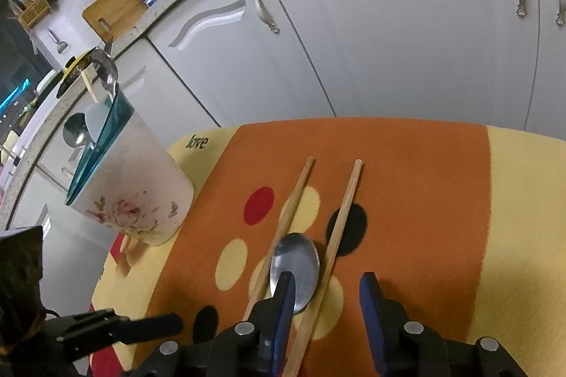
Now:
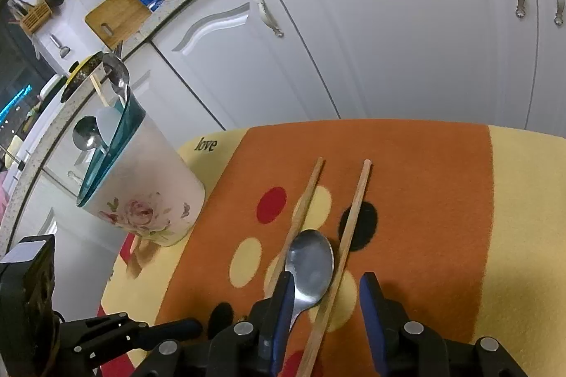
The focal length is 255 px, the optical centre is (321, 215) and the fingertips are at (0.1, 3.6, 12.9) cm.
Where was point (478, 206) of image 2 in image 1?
[474, 210]
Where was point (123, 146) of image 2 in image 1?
[109, 144]
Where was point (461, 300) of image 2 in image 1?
[456, 305]
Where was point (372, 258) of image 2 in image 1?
[361, 262]
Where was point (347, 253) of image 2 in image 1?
[334, 257]
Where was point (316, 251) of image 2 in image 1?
[302, 256]
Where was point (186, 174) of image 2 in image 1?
[175, 173]
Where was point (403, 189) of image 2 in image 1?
[395, 191]
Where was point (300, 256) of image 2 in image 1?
[286, 261]
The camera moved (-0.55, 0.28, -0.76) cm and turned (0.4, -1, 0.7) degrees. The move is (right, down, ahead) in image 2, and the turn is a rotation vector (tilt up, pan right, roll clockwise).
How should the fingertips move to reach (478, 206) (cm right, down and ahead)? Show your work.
Same point in image 1: (474, 210)
Lens distortion: too large to triangulate
Estimated depth ≈ 14.3 cm
Right of the camera ≈ 10.2 cm
Down from the camera ≈ -0.6 cm
Offset = (right, down, depth) − fingertips = (10.2, -0.6, 14.3) − (0.1, 3.6, 12.9) = (10.1, -4.2, 1.4) cm
Between the fingers? no
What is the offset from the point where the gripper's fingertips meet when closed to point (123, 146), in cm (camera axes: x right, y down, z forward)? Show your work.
Same point in image 1: (109, 144)
Lens distortion: too large to triangulate
Estimated depth ≈ 15.6 cm
Right of the camera ≈ -16.2 cm
Down from the camera ≈ -5.7 cm
Offset = (right, down, depth) − fingertips = (-16.2, -5.7, 15.6) − (0.1, 3.6, 12.9) = (-16.3, -9.3, 2.7) cm
Between the fingers? no
